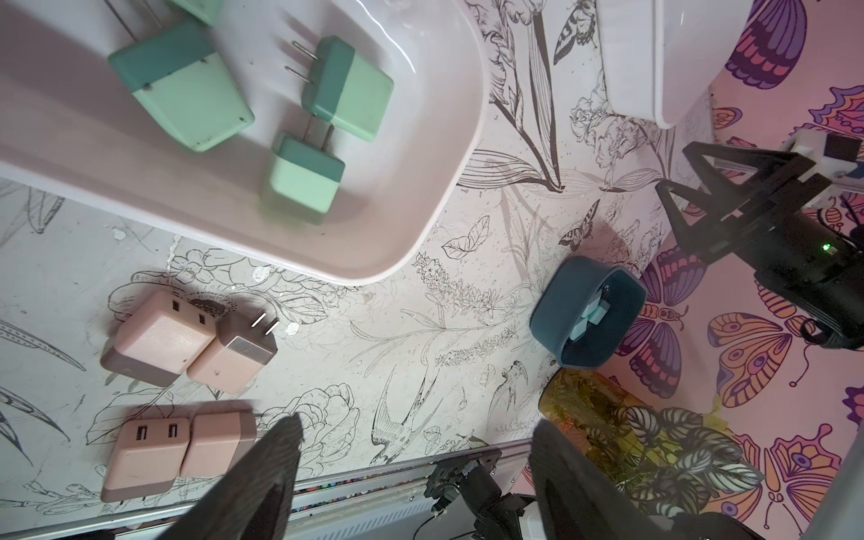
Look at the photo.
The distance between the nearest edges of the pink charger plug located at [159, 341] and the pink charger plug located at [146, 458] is 4.9 cm.
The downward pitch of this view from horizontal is 45°.
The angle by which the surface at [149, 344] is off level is 3°.
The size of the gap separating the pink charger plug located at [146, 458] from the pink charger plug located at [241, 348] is 4.2 cm.
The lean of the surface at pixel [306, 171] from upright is 88°.
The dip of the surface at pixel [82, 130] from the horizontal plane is 3°.
